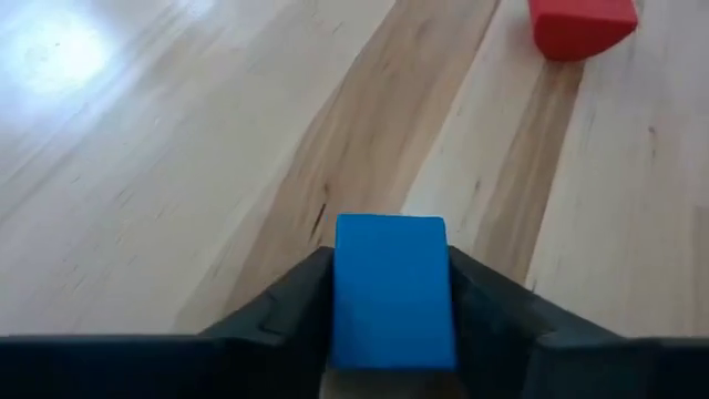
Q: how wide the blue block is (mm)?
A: 29
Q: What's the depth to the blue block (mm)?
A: 89
